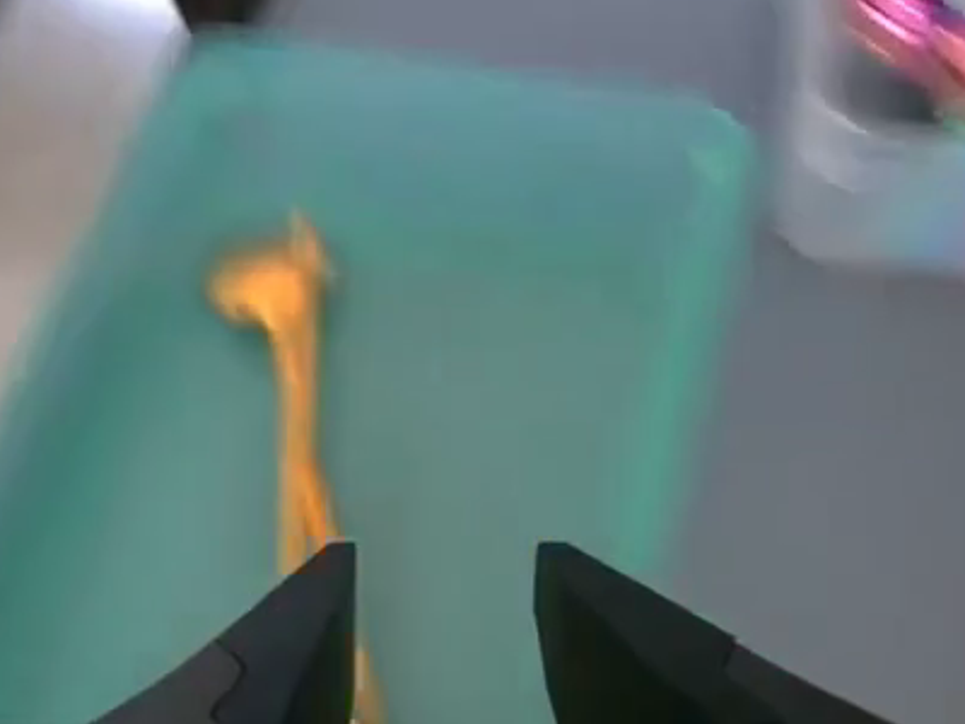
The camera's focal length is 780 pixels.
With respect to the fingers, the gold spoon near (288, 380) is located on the left.
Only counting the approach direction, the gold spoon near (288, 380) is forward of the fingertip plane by 17.0 cm.
